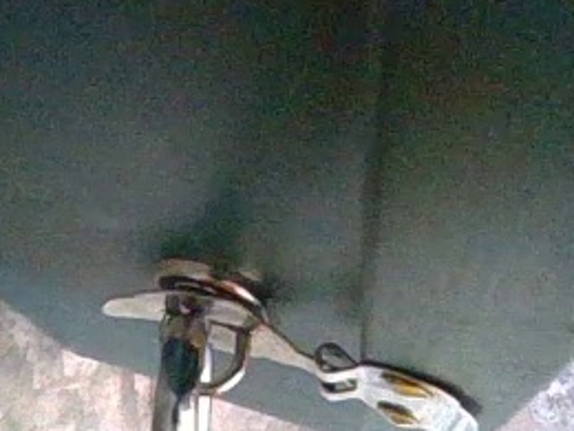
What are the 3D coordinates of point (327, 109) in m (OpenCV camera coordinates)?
(0.002, -0.007, 0.057)

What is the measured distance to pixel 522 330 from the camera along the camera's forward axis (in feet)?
0.277

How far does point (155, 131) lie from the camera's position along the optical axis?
6.6cm

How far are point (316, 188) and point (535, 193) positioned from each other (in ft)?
0.052

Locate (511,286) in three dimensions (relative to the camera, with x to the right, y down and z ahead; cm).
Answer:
(1.8, 0.6, 7.5)

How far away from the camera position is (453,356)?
97mm

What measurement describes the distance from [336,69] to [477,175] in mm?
13

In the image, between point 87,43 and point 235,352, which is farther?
point 235,352

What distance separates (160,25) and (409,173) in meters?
0.020

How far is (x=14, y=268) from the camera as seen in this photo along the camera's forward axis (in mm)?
111

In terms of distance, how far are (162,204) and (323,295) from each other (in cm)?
2.1

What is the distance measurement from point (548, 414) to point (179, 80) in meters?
0.649

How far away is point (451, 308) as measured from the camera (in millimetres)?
83

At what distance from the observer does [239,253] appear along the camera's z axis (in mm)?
84

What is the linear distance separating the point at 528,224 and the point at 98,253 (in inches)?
1.95

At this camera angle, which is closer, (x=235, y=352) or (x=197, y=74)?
(x=197, y=74)

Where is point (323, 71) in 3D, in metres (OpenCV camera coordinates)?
(0.002, -0.009, 0.054)

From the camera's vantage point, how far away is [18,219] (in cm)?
9.2

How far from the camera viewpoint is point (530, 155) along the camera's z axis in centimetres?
5.6

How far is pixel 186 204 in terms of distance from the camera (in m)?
0.077
